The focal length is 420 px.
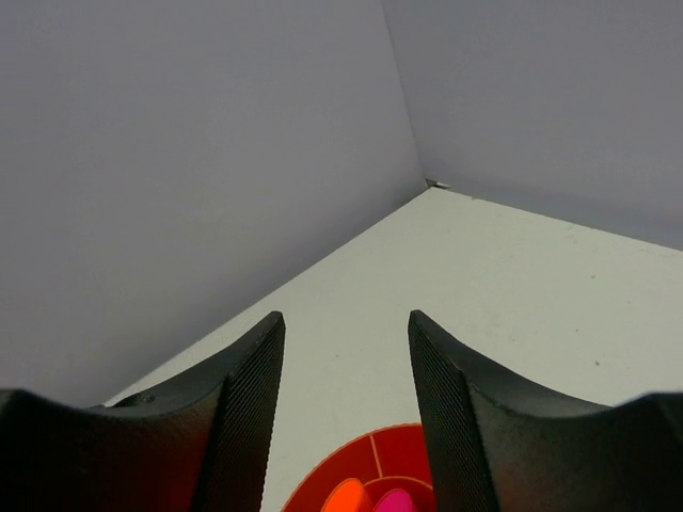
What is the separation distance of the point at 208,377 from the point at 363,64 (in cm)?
60.7

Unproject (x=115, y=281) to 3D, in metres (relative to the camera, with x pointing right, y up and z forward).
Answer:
(-0.291, -0.023, 0.517)

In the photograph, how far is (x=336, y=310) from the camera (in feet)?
1.64

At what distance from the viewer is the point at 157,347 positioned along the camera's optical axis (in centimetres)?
56.9

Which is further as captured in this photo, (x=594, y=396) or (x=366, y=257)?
(x=366, y=257)

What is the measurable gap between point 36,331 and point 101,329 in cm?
6.7

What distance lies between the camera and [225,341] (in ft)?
1.72

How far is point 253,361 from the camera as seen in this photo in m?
0.10

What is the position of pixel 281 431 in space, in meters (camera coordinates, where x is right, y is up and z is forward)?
(-0.063, -0.154, 0.381)

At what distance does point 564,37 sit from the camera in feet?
1.36

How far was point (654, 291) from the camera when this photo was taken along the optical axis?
374 mm

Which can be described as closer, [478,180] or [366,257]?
[366,257]

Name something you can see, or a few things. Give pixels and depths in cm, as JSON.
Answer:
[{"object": "organiser", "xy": [352, 469], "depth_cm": 23.5}]

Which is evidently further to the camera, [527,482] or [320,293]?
[320,293]

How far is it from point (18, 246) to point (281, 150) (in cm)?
32.7

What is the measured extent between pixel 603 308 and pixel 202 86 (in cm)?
49.7

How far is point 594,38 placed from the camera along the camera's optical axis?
0.39 meters

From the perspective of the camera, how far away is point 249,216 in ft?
1.92
